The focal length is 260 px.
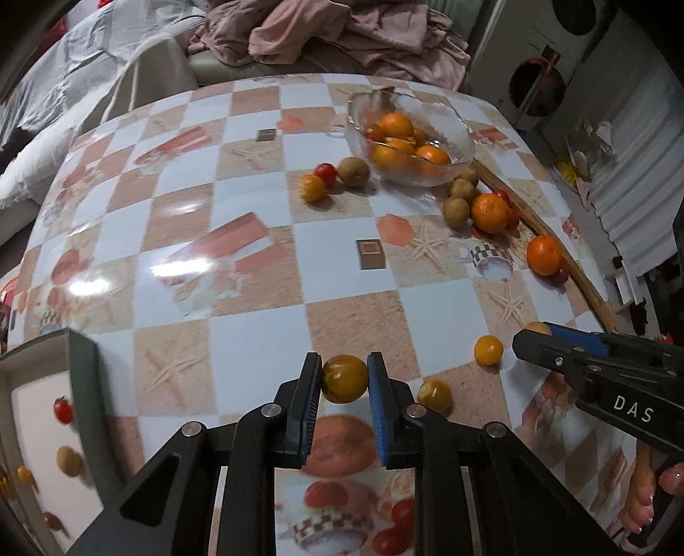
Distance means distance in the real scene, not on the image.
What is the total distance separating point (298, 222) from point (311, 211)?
0.58 inches

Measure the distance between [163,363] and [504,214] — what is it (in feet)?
0.96

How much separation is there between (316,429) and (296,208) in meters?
0.16

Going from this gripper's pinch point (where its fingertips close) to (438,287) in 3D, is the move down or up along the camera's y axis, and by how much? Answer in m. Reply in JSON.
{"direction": "up", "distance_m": 0.039}

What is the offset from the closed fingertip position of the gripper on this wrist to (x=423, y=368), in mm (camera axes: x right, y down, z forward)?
(53, 16, 35)

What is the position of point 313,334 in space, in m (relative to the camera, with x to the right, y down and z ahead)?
(-0.019, 0.027, 0.165)

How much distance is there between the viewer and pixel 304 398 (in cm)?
8.0

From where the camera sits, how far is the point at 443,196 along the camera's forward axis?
229 millimetres

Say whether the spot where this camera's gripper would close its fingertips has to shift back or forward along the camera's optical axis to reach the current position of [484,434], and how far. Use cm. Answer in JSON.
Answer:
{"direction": "back", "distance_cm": 7.1}

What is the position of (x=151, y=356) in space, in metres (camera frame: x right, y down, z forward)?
(-0.134, 0.044, 0.142)

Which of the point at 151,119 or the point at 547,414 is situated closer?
the point at 547,414

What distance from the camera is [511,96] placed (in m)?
1.09

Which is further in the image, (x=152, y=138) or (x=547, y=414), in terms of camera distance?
(x=152, y=138)

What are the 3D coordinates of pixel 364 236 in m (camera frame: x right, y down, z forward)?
(0.015, -0.043, 0.198)

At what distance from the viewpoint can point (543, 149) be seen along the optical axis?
57.91 inches

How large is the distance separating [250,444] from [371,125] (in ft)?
0.89

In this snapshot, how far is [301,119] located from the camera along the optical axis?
0.25 m

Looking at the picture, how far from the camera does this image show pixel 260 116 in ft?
0.82

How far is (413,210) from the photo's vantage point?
216mm

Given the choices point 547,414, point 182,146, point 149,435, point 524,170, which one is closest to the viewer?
point 149,435

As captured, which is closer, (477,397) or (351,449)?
(351,449)

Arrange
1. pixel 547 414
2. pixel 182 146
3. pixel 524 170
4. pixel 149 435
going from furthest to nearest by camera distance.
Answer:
pixel 524 170 > pixel 182 146 > pixel 547 414 > pixel 149 435

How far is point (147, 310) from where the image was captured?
15.3cm

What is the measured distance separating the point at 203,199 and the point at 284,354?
0.15m

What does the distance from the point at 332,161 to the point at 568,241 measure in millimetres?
302

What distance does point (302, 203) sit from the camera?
203 millimetres

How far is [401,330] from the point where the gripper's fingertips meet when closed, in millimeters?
58
